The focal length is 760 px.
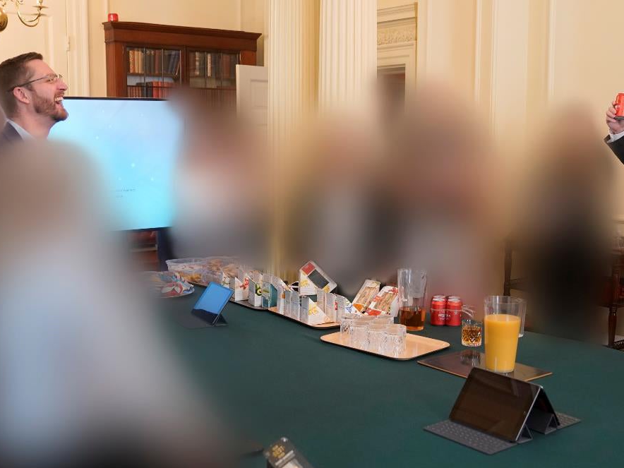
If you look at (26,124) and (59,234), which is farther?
(26,124)

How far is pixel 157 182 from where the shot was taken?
3.28 m

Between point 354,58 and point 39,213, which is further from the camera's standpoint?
point 354,58

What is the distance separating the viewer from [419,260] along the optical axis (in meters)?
2.66

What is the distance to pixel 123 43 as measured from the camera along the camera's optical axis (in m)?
6.26

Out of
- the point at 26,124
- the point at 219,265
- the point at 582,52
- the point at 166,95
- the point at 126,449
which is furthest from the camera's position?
the point at 166,95

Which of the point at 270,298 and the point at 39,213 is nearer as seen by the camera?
the point at 39,213

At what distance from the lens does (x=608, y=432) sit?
1.44m

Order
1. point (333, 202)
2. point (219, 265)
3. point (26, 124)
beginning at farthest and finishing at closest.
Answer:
1. point (333, 202)
2. point (219, 265)
3. point (26, 124)

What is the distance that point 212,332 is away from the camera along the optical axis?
2.18 m

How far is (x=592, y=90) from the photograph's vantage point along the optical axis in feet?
13.8

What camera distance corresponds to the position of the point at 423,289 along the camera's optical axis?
7.20 ft

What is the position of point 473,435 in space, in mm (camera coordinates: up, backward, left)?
(-384, -1430, -308)

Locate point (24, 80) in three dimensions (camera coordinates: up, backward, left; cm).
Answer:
(44, -219, 82)

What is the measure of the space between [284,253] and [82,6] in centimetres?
316

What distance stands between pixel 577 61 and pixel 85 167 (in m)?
3.79

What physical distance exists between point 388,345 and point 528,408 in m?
0.61

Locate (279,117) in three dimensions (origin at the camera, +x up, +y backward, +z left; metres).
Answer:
(0.69, -4.52, 0.19)

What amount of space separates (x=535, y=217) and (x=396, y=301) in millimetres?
1274

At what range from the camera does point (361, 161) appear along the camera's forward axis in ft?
11.7

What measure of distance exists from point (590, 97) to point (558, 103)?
18cm

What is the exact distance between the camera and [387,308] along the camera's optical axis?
2172 mm

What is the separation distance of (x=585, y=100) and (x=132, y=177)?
257 cm
